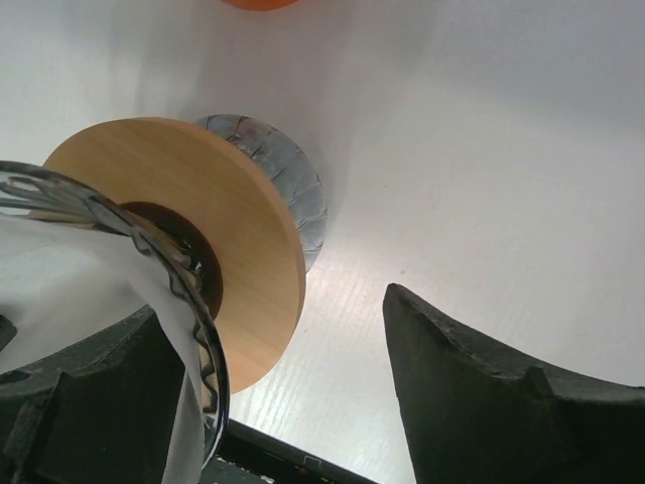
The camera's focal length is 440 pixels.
camera range to the spot at <404, 340> ... 4.8 inches
distance camera to the spot at <607, 269> ... 9.4 inches
measured depth of the spot at <446, 172> ... 9.4 inches
the spot at <355, 69> camera depth ... 9.0 inches
